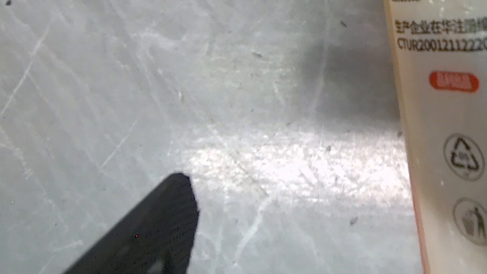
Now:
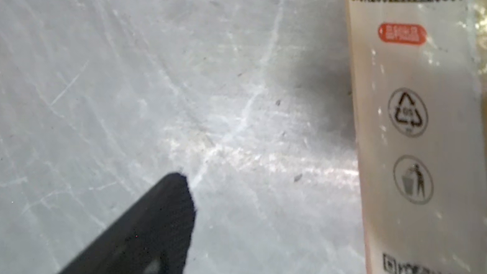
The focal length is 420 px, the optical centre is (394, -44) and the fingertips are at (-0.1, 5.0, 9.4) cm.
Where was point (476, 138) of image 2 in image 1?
out of view
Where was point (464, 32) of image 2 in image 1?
out of view
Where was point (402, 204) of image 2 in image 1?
[463, 245]
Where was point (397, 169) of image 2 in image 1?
[456, 212]
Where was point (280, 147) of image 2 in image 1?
[334, 193]
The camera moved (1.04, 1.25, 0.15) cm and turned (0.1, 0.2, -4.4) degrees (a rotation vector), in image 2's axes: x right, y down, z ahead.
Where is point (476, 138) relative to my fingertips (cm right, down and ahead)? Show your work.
Same point in image 1: out of view, so can't triangulate
Estimated depth ≈ 9.4 cm
Right of the camera ≈ 1.9 cm
Down from the camera ≈ 3.8 cm
From the fingertips = (right, down, depth) - fingertips = (1.9, 3.8, 9.4) - (-0.1, 5.0, 9.4) = (2.0, -1.2, 0.0) cm
Between the fingers? maybe
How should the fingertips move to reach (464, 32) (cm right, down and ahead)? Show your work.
Same point in image 1: out of view, so can't triangulate
Estimated depth ≈ 9.4 cm
Right of the camera = (x - centre x) × depth / focal length = (464 - 394) × 9.4 / 420 = 1.6 cm
Down from the camera = (y - centre y) × depth / focal length = (32 - (-44)) × 9.4 / 420 = 1.7 cm
From the fingertips = (right, down, depth) - fingertips = (1.6, 1.7, 9.4) - (-0.1, 5.0, 9.4) = (1.7, -3.3, 0.0) cm
Between the fingers? no
